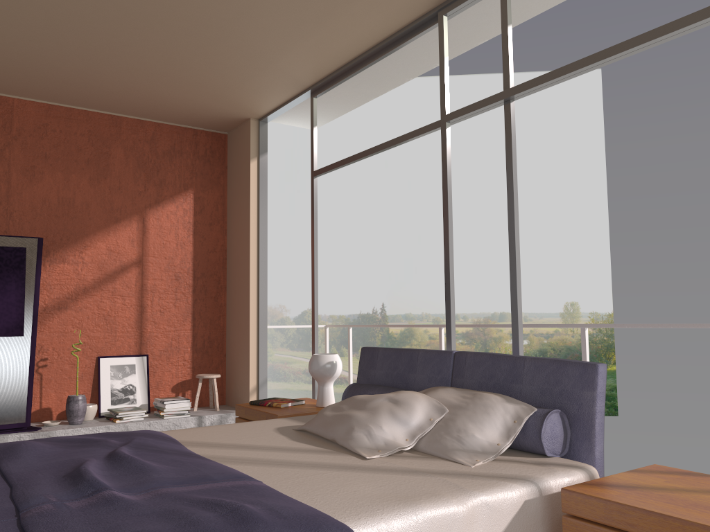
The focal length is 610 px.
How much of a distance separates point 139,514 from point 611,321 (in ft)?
74.1

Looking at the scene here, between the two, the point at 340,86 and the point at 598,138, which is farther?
the point at 598,138

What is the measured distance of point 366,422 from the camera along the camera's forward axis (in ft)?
8.80

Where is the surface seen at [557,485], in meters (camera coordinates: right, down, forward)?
(0.71, 0.77, 2.16)

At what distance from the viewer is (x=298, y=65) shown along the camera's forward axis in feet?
16.1

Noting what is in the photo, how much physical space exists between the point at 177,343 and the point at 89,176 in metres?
1.81

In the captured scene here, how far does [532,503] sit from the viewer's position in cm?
207

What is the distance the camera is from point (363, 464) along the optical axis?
2.37m

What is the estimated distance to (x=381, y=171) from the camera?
76.2 feet

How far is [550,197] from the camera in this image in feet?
74.1

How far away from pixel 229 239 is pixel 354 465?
4449 millimetres

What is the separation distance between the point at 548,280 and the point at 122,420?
19.3 meters

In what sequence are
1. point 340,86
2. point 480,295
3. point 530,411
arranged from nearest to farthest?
point 530,411 < point 340,86 < point 480,295

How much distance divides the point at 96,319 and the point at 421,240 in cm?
1788

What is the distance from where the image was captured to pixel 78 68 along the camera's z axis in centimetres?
492

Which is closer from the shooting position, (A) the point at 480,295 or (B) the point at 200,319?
(B) the point at 200,319

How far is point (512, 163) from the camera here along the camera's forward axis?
349 centimetres

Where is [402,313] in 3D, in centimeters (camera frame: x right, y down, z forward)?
(175, 175, 2268)

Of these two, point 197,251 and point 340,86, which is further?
point 197,251

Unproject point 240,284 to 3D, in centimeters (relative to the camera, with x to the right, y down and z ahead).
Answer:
(-115, 18, 618)

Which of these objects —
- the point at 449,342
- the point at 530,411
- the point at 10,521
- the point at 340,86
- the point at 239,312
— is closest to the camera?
the point at 10,521

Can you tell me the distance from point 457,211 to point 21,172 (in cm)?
1867

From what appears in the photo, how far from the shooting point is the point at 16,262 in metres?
5.03
